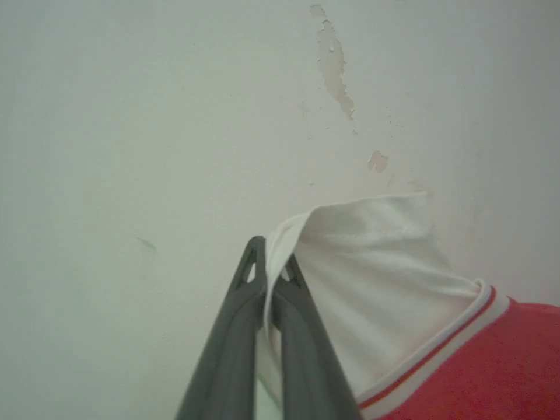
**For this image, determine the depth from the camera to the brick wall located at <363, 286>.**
No brick wall in view, so I can't say.

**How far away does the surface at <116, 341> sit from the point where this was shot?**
I'd estimate 8.3 in.

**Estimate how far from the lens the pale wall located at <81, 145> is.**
I'd say 8.0 in.

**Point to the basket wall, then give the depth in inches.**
This photo doesn't show any basket wall.

